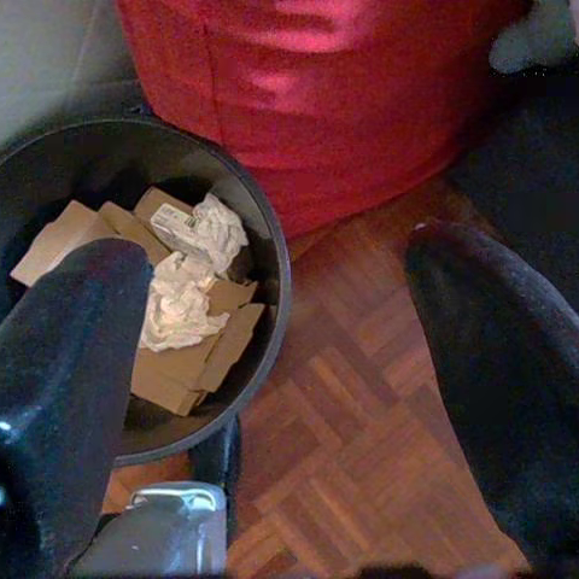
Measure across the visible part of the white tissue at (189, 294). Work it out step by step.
Real size: about 9.8 cm
Edges: (181, 346), (196, 259)
Size in the image = sqrt((196 - 181)^2 + (346 - 259)^2) = 88 px
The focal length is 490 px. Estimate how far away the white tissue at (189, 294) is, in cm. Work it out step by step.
Depth = focal length * real size / size in the image = 490 * 9.8 / 88 = 54.6 cm
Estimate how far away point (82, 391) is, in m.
0.064
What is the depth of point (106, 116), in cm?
41.7
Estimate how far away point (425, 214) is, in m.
0.639
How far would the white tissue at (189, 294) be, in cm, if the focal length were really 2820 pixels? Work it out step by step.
Depth = focal length * real size / size in the image = 2820 * 9.8 / 88 = 314.0 cm
